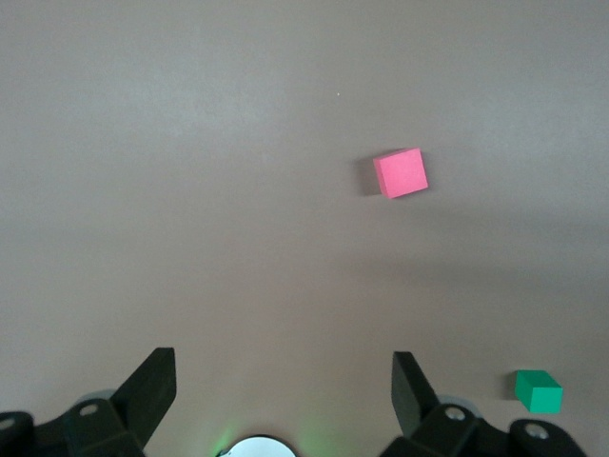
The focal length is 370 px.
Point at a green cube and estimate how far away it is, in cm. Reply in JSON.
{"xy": [538, 390], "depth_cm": 62.3}
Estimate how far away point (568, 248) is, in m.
0.609
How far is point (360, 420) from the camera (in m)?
0.699
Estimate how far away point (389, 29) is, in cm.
54.7
